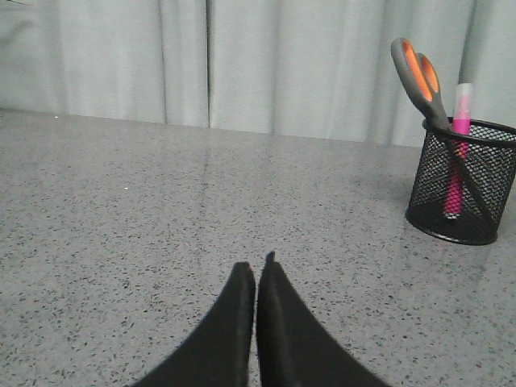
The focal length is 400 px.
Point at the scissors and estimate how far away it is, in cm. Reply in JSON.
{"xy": [418, 76], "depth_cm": 36.8}
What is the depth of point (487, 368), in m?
0.224
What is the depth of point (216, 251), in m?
0.314
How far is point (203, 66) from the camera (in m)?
0.621
